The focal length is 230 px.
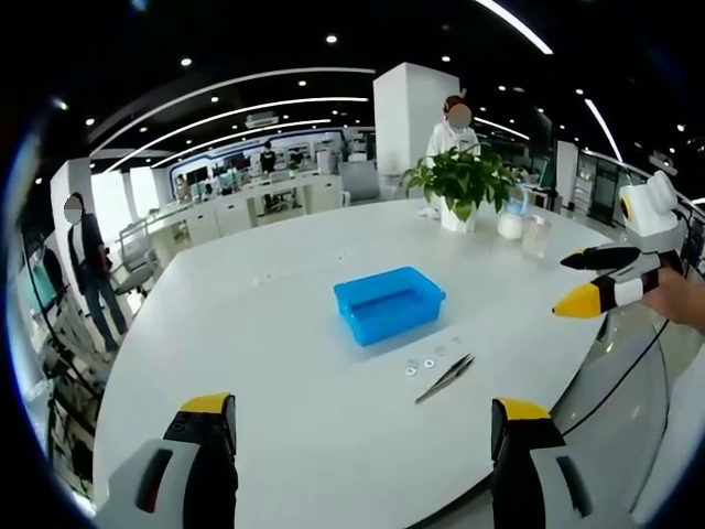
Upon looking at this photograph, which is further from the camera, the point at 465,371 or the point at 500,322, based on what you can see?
the point at 500,322

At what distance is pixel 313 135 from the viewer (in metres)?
3.907

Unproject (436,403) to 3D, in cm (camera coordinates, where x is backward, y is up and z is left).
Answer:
(-27.6, -15.7, -9.4)

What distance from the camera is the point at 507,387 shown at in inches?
10.94

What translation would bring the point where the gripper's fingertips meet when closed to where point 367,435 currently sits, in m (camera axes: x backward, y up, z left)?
(-0.130, -0.124, 0.002)

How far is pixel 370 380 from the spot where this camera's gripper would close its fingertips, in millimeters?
216

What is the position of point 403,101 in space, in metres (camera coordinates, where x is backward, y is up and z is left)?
(-2.037, 2.088, -0.423)

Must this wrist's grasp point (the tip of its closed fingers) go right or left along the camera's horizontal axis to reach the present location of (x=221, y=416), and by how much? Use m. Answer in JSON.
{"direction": "left", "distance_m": 0.061}

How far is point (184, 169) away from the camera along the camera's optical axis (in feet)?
10.015

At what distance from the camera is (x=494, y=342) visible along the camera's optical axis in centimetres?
35.7

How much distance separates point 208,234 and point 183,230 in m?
0.552

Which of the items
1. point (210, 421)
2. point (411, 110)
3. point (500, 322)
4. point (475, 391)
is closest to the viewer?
point (210, 421)

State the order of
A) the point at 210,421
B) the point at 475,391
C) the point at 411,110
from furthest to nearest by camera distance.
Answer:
1. the point at 411,110
2. the point at 475,391
3. the point at 210,421

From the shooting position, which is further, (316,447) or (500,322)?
(500,322)

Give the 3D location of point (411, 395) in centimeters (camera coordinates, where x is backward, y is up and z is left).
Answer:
(-29.2, -14.8, -6.1)

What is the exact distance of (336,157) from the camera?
2520 mm

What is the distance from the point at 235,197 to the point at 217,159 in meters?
2.388

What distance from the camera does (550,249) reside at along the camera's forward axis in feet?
2.184

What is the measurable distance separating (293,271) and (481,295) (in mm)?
467

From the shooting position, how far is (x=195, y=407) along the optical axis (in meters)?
0.070

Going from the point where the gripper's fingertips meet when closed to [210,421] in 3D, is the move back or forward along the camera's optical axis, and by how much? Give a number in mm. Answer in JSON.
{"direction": "back", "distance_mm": 52}

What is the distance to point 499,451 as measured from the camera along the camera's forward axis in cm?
6.0

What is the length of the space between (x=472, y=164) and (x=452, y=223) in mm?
242

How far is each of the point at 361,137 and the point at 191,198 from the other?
3532 mm

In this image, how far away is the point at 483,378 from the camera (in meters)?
0.299

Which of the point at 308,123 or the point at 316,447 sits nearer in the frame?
the point at 316,447

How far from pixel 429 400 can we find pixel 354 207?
3.332 feet
